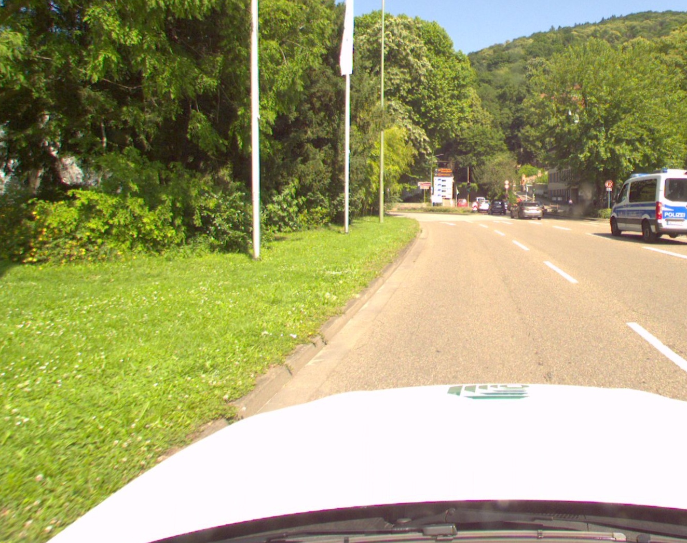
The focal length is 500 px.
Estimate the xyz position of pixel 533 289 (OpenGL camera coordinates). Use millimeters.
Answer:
(3070, -348, -7853)

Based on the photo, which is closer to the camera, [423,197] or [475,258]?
[475,258]

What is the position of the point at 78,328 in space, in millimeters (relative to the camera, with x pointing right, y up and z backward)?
(-2550, -505, -6176)

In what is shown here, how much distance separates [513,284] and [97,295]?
20.1ft

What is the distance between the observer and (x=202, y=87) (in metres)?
12.6

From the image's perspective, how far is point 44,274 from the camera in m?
10.0

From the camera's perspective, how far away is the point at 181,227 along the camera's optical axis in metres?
12.1

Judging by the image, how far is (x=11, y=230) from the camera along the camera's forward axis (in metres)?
11.6

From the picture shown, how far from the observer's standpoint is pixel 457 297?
7.71 m

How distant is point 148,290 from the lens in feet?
27.4

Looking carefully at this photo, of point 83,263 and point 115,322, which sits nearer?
point 115,322

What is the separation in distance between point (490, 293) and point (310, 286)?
2.78 metres

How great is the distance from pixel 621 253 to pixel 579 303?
667 cm

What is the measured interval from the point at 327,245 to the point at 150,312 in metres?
7.89

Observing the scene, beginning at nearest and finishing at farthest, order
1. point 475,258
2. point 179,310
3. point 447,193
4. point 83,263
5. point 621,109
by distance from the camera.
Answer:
point 179,310 → point 83,263 → point 475,258 → point 621,109 → point 447,193

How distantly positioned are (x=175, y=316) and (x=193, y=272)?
12.4 ft

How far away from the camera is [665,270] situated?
8.85 metres

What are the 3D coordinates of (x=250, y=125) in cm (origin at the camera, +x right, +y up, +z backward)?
(-208, 340, -1245)

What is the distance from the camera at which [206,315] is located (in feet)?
21.1

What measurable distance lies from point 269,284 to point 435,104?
212 ft

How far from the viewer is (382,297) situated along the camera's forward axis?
26.7 ft

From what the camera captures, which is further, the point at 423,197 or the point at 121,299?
the point at 423,197

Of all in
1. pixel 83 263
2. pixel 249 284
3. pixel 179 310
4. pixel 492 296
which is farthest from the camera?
pixel 83 263
